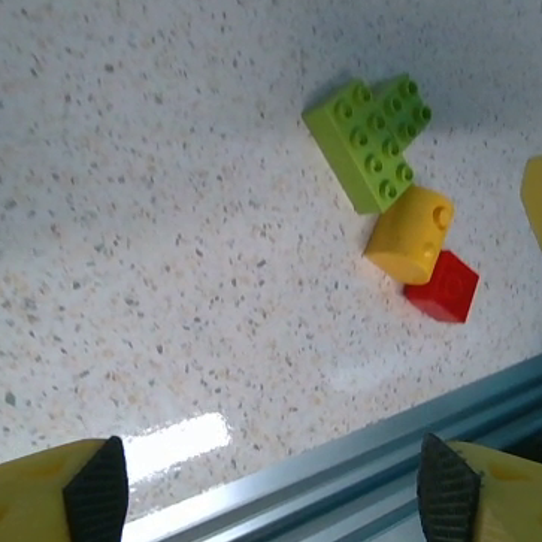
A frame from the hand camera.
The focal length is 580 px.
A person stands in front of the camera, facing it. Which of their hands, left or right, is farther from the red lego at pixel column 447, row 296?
Right.
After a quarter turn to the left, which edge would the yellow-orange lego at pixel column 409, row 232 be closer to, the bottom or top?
Top.
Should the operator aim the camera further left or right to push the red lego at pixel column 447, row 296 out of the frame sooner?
Left.
